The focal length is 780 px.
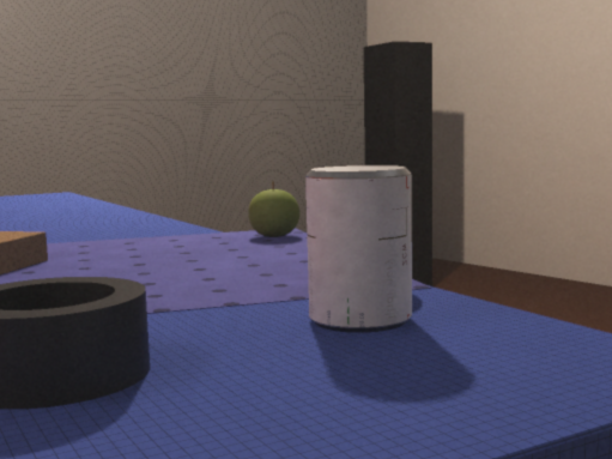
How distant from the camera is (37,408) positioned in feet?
1.31

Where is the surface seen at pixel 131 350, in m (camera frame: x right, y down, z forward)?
(-0.097, 0.067, 0.430)

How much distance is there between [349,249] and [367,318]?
4.8 cm

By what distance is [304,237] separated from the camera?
0.99 meters

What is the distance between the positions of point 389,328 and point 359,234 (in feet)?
0.23

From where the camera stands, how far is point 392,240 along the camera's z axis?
52.4 centimetres

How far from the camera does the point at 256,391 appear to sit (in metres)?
0.42

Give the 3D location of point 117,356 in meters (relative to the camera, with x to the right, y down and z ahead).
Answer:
(-0.102, 0.069, 0.421)

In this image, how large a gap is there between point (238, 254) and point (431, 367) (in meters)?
0.45

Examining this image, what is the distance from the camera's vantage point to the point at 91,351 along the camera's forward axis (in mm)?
408

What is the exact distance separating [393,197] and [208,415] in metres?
0.21

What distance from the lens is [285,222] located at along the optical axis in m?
0.97

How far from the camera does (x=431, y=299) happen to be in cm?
62.7

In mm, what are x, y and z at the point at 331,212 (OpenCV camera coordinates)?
(17, -11, 521)

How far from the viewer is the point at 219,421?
37.5cm

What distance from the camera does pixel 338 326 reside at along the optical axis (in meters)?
0.53
